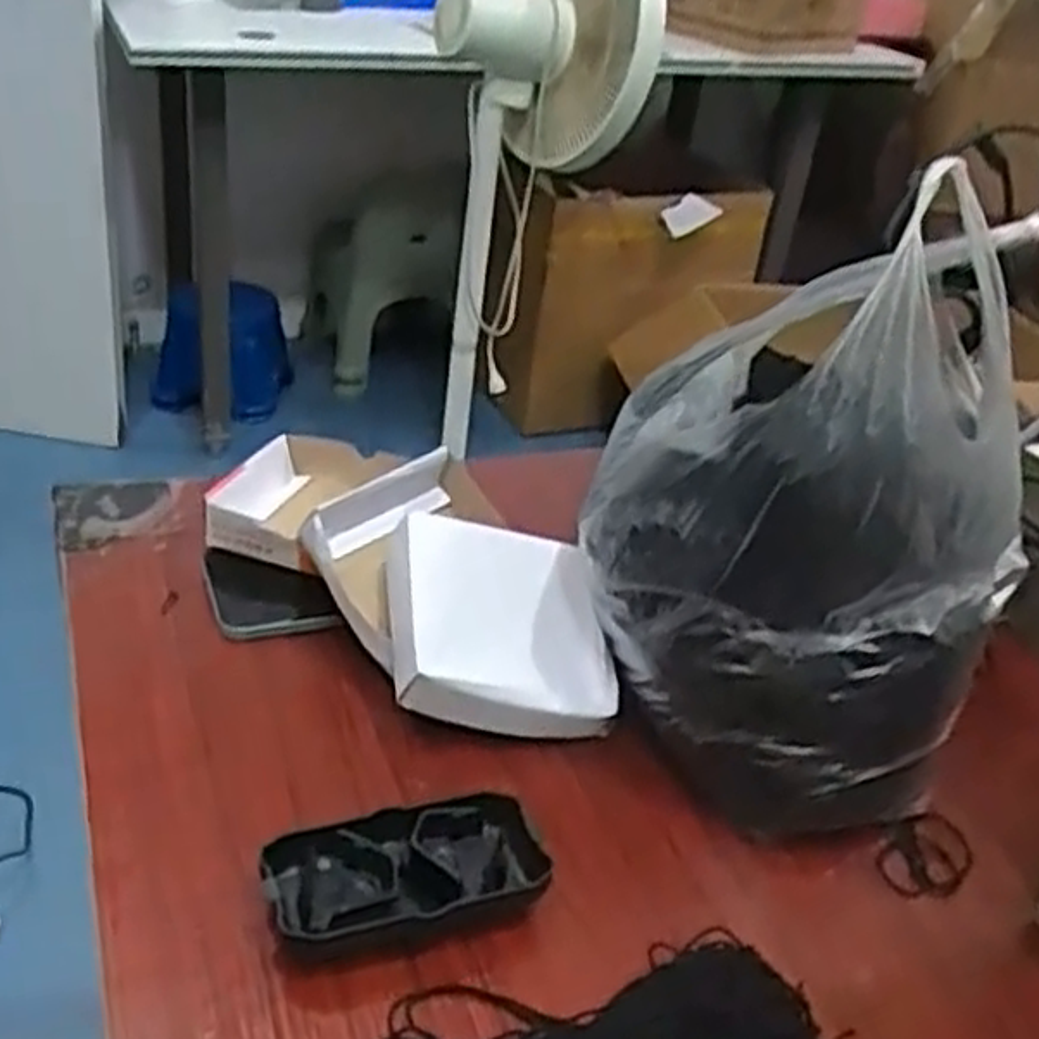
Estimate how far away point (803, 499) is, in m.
0.437
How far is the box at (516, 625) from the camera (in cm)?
55.9
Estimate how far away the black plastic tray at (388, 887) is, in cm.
45.6
